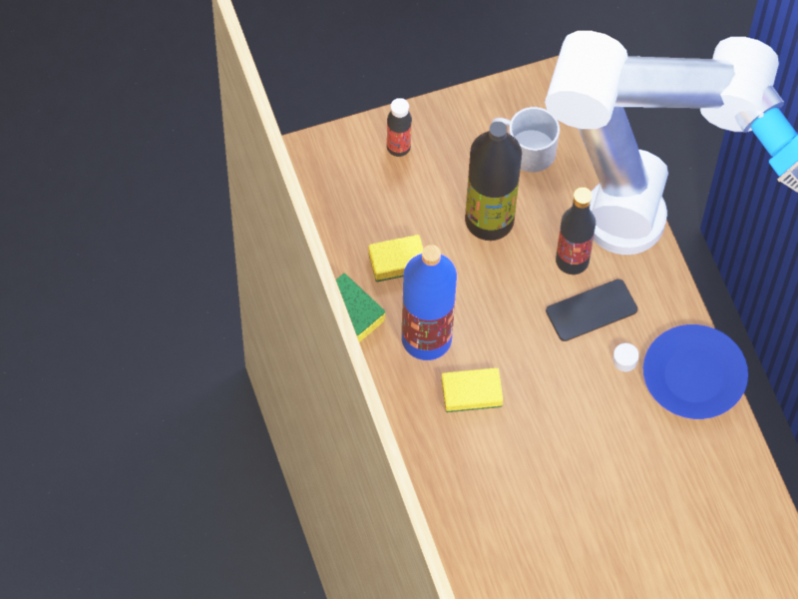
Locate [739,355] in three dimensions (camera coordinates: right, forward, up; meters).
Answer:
(0.585, 4.346, -0.097)

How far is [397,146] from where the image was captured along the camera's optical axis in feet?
14.775

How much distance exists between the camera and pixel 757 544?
13.810ft

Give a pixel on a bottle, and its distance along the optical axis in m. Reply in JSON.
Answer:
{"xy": [576, 235], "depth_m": 4.307}

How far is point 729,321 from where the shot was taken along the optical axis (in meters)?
5.426

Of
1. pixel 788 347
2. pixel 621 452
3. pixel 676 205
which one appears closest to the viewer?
pixel 621 452

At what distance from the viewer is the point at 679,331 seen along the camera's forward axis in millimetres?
4367

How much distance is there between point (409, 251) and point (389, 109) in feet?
1.024

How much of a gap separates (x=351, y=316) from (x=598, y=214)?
461mm

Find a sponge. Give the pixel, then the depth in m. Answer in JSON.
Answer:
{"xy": [472, 389], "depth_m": 4.300}

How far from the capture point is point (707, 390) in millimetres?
4331

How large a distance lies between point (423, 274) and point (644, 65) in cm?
49.8

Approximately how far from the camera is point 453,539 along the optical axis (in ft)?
13.797

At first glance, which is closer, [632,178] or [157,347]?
[632,178]

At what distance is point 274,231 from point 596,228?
1.958ft

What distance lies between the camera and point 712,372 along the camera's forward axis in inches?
171.14

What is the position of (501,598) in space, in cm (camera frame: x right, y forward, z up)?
(16.8, 416.0, -49.1)

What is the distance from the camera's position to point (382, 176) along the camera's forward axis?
451.8cm

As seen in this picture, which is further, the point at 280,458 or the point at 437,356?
the point at 280,458
